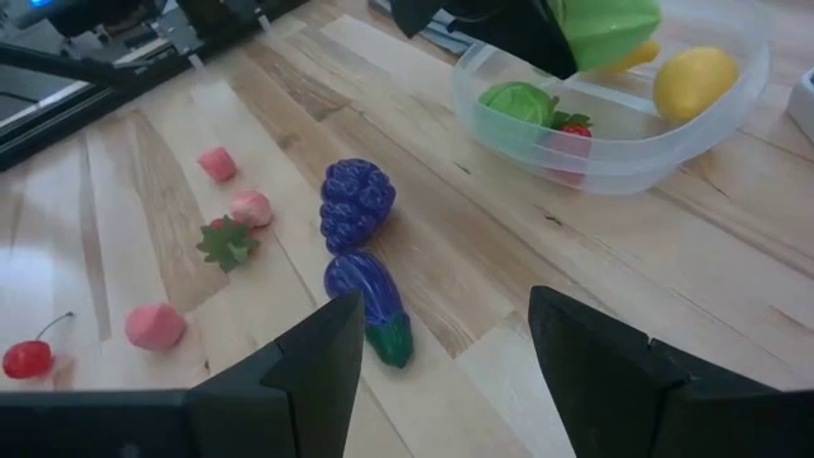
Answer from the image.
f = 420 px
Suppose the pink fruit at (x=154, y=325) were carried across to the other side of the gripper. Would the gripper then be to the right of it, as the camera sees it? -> No
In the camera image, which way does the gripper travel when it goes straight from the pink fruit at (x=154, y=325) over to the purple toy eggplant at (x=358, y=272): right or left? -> Right
